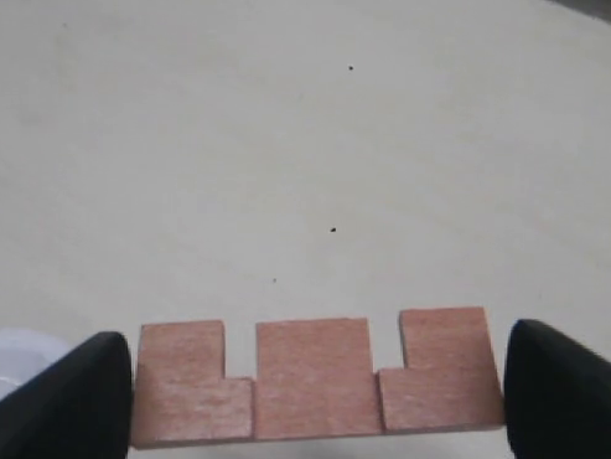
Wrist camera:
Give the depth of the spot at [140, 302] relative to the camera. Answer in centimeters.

21.5 centimeters

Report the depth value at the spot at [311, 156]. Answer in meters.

0.257 meters

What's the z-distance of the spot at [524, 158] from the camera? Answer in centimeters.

26.1 centimeters

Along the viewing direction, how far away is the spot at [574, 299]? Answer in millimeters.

222 millimeters

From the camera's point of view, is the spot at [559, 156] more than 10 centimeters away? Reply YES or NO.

YES

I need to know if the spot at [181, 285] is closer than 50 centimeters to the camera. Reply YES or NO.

YES

